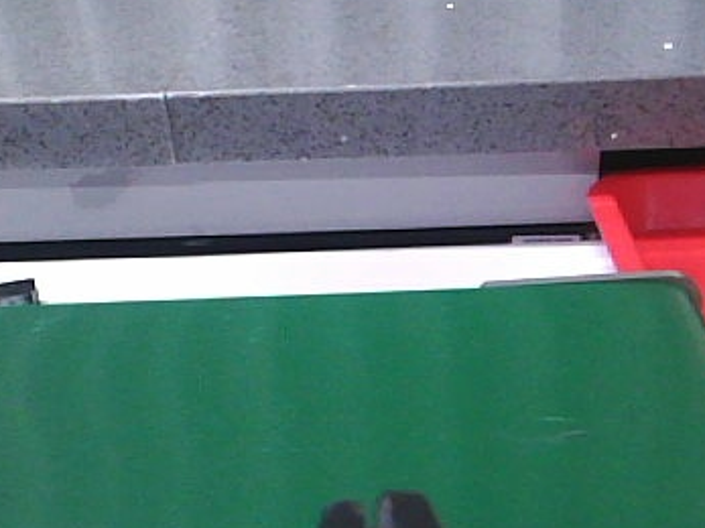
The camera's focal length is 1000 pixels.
Operator: How far off is the spot at pixel x=196, y=173 from whoever took this picture?
Robot: From where the picture was taken, the spot at pixel x=196, y=173 is about 54.1 cm away.
Operator: How much distance separates the camera from the spot at pixel x=545, y=260?
Robot: The range from the camera to the spot at pixel x=545, y=260 is 53.0 cm.
Operator: Can you tell me which is farther away, the spot at pixel x=460, y=275 or the spot at pixel x=82, y=330?
Robot: Comparing how far the spot at pixel x=460, y=275 and the spot at pixel x=82, y=330 are from the camera, the farther is the spot at pixel x=460, y=275.
